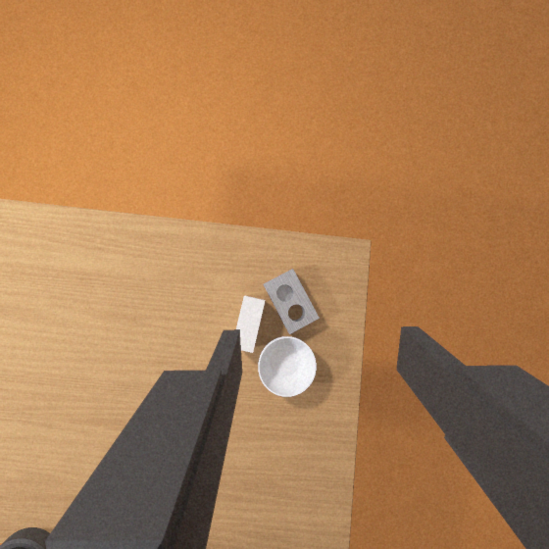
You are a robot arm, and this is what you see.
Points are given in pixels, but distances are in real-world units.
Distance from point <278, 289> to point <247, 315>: 7.0 cm
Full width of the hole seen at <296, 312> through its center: 2.6 cm
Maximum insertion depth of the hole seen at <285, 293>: 1.7 cm
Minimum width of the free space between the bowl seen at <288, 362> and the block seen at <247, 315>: 1.2 cm
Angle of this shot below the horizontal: 85°
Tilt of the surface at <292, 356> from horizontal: 1°
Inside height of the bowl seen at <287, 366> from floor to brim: 3.3 cm
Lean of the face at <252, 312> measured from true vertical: 90°
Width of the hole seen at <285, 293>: 2.6 cm
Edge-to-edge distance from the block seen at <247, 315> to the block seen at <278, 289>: 0.9 cm
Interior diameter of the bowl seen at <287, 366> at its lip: 8.2 cm
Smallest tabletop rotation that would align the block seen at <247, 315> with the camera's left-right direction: 77°
